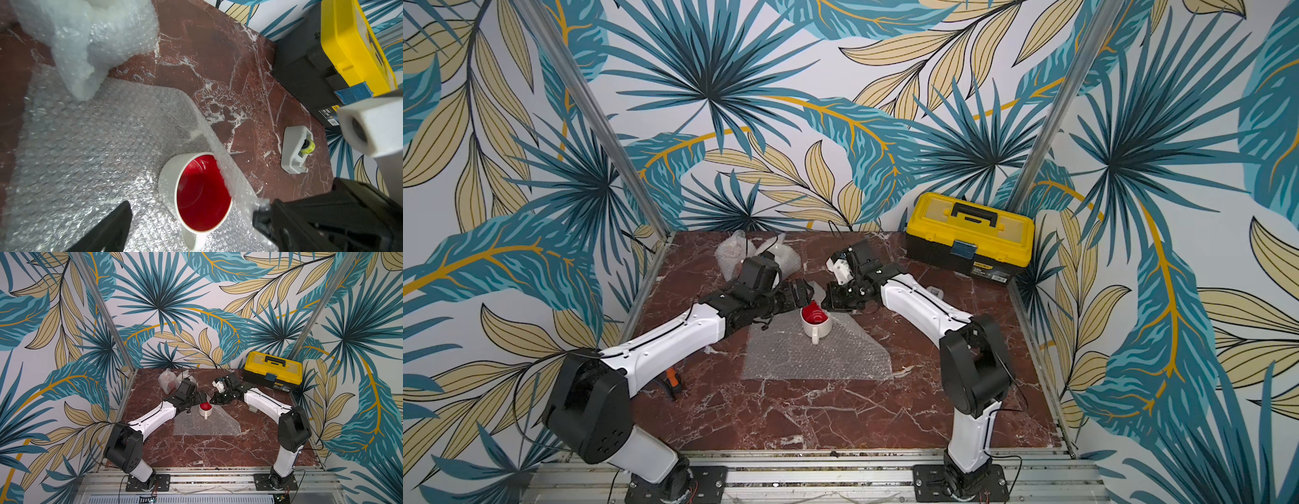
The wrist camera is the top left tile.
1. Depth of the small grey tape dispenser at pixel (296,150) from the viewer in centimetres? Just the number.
36.2
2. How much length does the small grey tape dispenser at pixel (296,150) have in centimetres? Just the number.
11.9
